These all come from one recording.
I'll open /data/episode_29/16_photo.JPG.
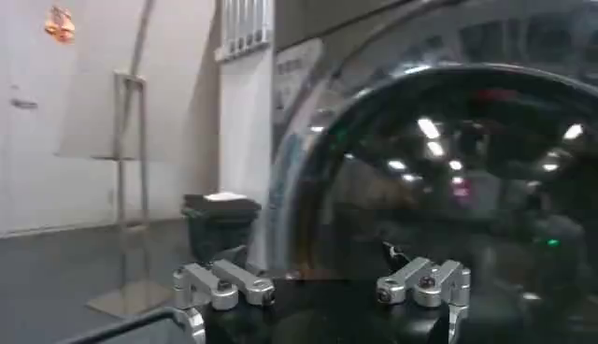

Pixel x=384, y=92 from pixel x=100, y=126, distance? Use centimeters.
134.2

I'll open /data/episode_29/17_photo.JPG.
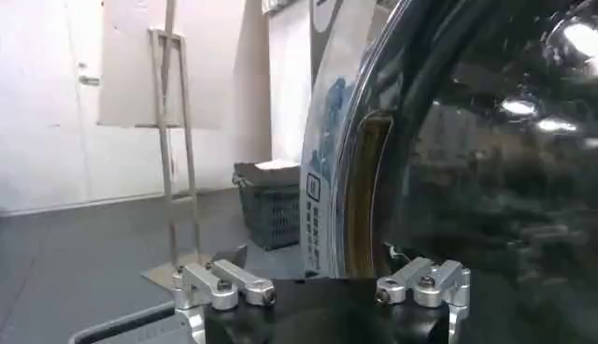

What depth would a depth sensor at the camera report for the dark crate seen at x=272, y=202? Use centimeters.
160.5

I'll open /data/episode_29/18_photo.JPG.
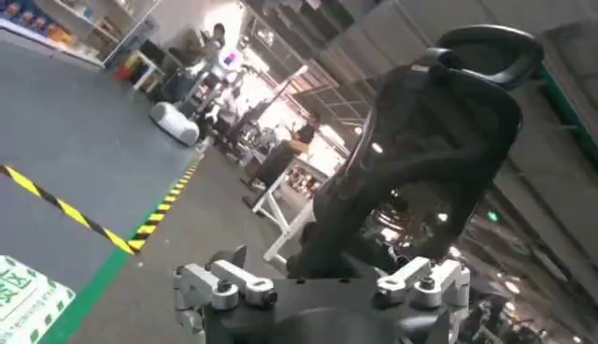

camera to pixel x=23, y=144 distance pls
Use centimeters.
129.9

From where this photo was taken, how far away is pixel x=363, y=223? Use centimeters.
80.3

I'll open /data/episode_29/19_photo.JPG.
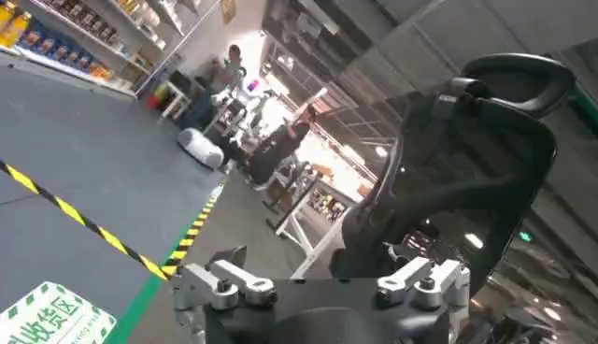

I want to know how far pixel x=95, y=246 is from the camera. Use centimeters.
111.0

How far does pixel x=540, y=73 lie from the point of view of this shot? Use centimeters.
73.4

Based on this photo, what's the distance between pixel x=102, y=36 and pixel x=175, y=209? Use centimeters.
203.9

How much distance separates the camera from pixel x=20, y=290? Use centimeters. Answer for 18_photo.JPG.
73.4

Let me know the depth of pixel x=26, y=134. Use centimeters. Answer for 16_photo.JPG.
242.6

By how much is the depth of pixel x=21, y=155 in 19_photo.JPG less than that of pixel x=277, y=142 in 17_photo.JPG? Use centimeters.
74.9

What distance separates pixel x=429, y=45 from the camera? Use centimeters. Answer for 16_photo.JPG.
31.7

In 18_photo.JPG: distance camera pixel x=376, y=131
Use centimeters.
86.2

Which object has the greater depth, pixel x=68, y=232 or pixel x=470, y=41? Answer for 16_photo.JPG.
pixel x=68, y=232

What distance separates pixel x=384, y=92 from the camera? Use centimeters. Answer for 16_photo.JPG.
35.9

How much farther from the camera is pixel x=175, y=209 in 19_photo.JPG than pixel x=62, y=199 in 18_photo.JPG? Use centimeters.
87.8

